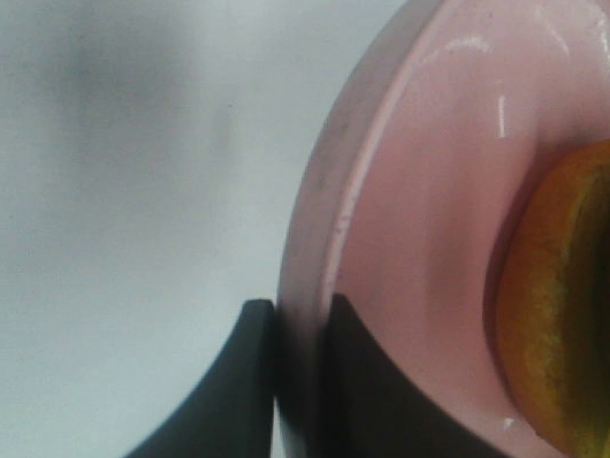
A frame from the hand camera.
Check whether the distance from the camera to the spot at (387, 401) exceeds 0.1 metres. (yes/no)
No.

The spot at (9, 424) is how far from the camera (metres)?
About 0.231 metres.

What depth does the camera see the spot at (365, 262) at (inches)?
About 5.6 inches.

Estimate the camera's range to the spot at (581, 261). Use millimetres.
About 166 millimetres.

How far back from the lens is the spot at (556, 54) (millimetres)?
About 167 millimetres.

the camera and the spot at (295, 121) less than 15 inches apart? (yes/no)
Yes.

